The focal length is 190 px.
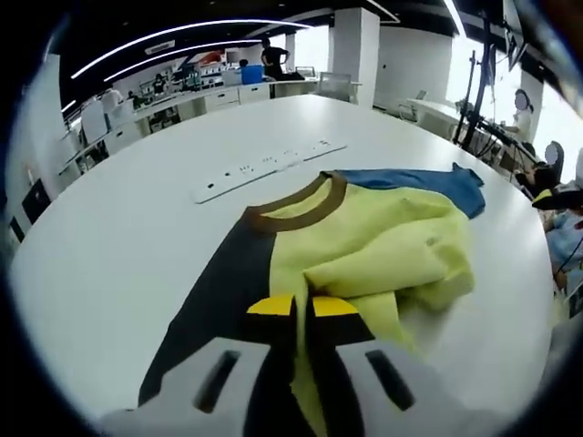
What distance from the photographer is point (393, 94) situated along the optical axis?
145.05 inches

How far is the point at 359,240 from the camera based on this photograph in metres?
0.17

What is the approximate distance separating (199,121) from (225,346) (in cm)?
70.8

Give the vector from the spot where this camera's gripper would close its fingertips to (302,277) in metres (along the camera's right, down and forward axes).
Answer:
(0.005, -0.003, 0.018)

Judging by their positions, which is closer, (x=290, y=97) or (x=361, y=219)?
(x=361, y=219)

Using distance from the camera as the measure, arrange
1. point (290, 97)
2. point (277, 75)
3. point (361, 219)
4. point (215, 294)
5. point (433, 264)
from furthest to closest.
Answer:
1. point (277, 75)
2. point (290, 97)
3. point (361, 219)
4. point (215, 294)
5. point (433, 264)

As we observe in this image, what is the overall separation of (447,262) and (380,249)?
65 millimetres

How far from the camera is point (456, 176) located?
29.2 cm

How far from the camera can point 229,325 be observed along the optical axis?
11.9cm

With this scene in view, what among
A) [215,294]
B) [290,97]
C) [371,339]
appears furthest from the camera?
[290,97]

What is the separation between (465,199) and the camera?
23.6 cm

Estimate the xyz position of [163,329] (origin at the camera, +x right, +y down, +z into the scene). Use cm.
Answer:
(-11.5, 9.6, 10.9)

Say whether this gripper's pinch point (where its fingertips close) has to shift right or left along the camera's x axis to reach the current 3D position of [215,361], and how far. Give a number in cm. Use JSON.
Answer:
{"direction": "left", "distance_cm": 2.7}

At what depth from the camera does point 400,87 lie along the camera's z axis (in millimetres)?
3456

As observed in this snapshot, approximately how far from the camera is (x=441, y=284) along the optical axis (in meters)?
0.11

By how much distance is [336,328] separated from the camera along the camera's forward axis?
3.00 inches

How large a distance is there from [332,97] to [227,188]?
264.6cm

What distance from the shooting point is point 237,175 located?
272 millimetres

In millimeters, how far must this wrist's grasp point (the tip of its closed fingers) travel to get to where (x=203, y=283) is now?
86

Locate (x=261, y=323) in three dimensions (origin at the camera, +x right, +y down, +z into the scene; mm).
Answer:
(-19, 53, 82)

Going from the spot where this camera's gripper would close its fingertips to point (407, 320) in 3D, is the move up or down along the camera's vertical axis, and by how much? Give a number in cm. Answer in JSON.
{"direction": "down", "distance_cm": 3.5}

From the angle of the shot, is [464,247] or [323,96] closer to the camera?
[464,247]

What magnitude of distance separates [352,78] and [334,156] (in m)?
4.25

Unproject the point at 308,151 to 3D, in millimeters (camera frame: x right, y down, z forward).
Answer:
(15, -114, 334)

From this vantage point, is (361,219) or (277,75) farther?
(277,75)

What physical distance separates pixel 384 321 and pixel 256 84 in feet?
7.86

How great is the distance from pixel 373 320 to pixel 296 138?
36.4cm
